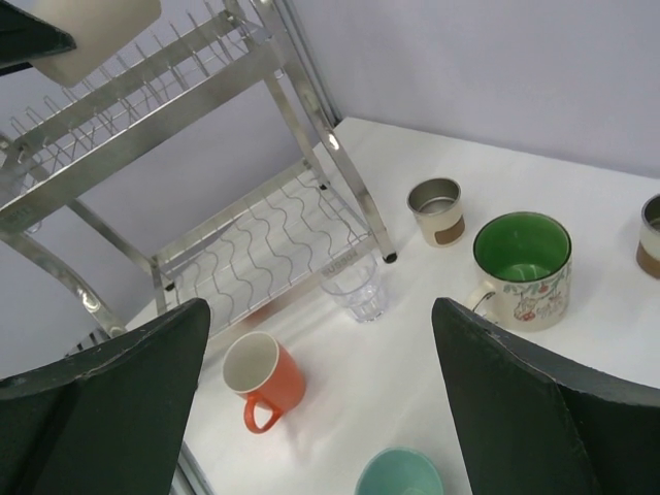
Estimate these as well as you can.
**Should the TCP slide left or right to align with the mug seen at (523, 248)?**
Right

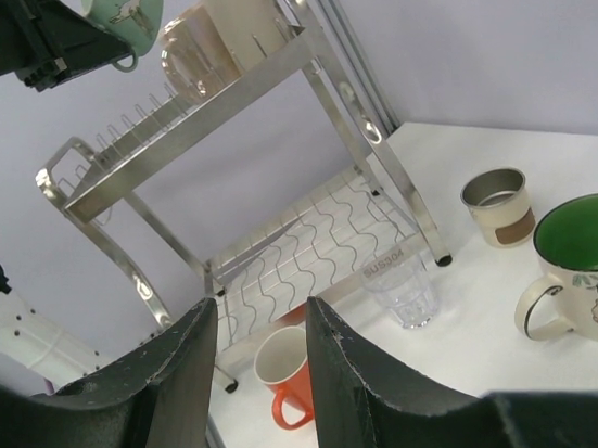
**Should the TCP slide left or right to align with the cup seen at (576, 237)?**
Right

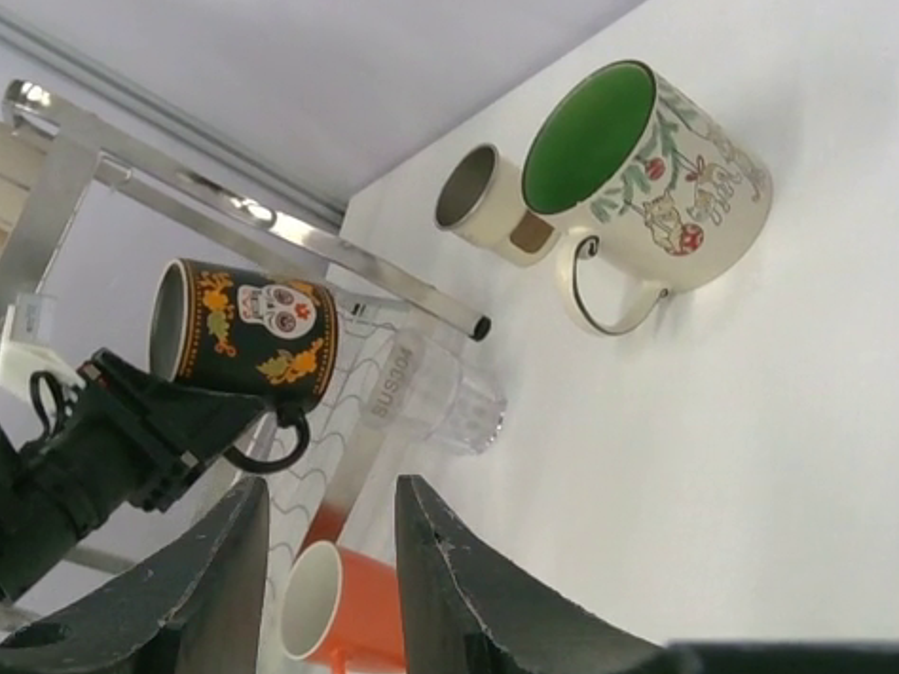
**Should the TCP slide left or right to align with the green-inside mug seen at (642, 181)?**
Right

